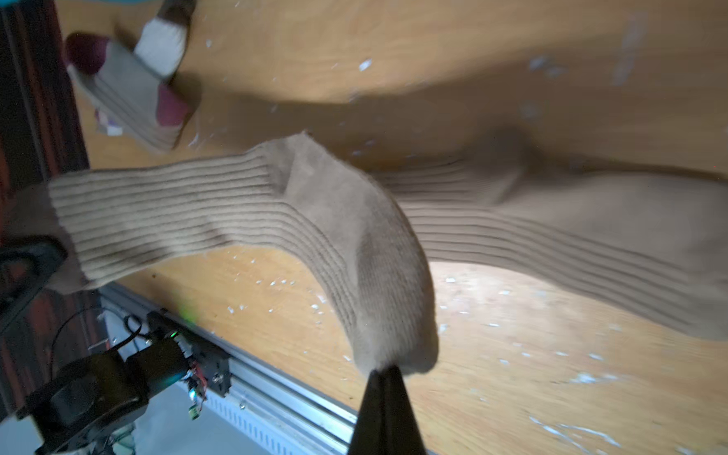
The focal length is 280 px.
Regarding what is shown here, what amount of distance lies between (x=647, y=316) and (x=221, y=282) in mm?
409

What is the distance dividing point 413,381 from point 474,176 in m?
0.176

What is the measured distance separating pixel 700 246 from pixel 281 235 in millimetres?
237

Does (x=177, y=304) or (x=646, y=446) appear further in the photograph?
(x=177, y=304)

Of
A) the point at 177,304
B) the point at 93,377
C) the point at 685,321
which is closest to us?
the point at 685,321

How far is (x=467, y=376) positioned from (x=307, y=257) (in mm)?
160

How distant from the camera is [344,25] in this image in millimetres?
212

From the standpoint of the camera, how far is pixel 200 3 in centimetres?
28.2

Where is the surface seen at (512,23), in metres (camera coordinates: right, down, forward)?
(0.088, -0.113, 0.160)

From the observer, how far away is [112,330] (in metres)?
0.600

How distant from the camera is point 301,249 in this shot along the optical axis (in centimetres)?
17.2

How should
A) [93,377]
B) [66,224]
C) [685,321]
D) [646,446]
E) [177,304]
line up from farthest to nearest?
[177,304] → [93,377] → [66,224] → [646,446] → [685,321]

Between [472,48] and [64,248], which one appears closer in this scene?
[472,48]

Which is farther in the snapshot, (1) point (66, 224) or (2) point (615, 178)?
(1) point (66, 224)

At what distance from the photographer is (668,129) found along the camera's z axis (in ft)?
0.446

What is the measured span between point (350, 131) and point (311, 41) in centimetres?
7.6

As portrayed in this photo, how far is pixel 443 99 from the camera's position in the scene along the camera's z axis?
18.7 centimetres

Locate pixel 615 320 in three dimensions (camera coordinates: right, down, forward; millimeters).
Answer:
(155, 53, 163)

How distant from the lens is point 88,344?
59.4 centimetres

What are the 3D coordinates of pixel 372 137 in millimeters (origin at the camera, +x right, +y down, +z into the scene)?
(8, -67, 219)

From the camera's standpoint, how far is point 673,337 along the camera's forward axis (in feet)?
0.497

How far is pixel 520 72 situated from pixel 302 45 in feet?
0.561

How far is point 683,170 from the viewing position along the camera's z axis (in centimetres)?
13.6
